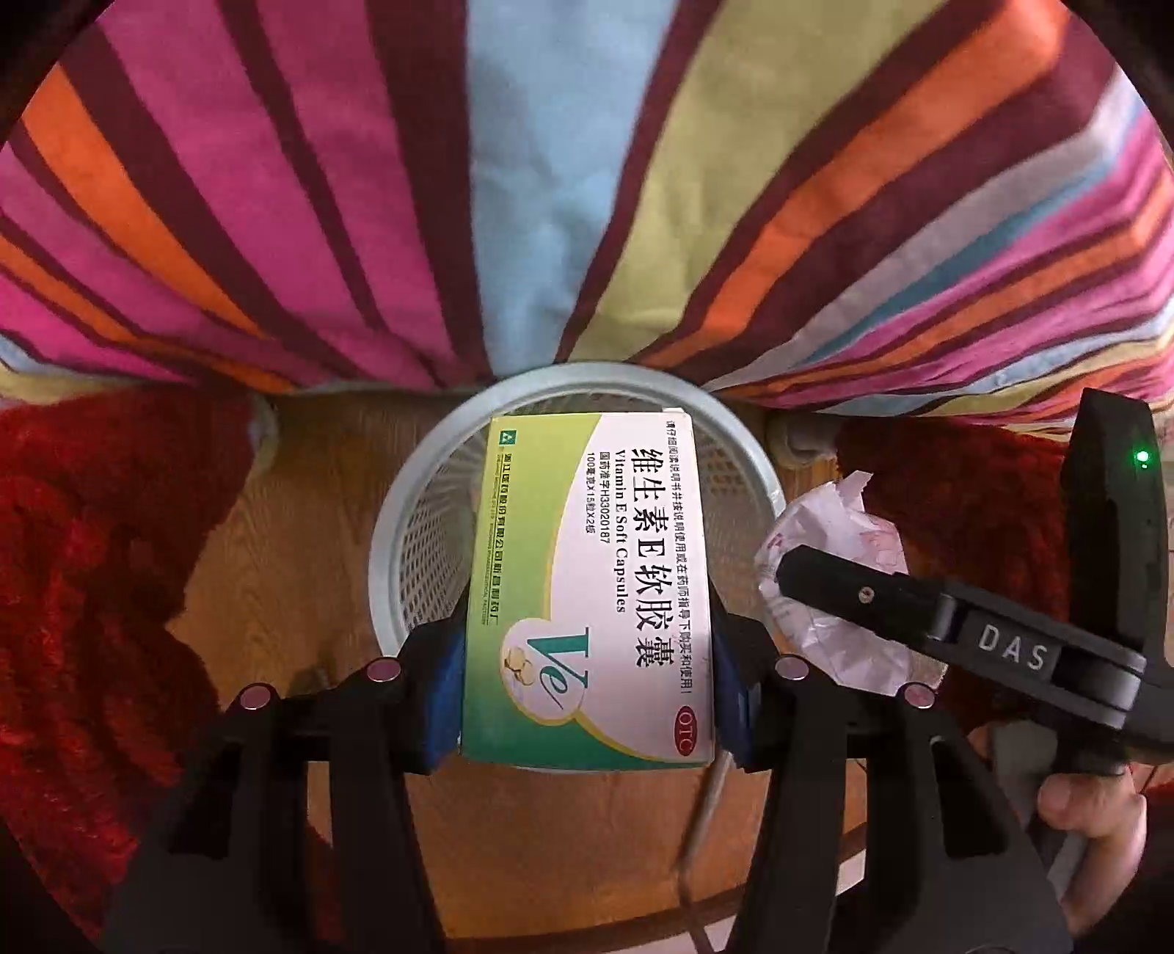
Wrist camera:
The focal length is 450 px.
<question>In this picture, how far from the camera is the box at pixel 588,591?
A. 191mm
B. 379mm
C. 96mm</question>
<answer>C</answer>
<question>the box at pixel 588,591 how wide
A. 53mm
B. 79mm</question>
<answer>A</answer>
